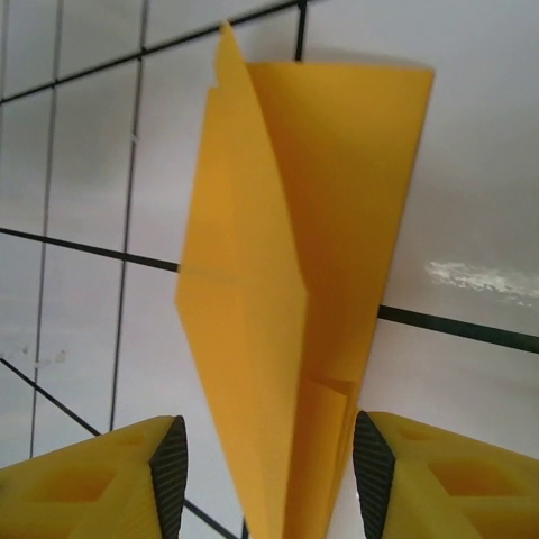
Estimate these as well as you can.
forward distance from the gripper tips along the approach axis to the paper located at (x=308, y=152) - 81 mm.
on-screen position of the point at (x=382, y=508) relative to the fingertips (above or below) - Below.
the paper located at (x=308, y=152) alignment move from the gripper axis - Right by 13 mm, up by 43 mm.
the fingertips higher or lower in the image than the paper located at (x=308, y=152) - Lower.
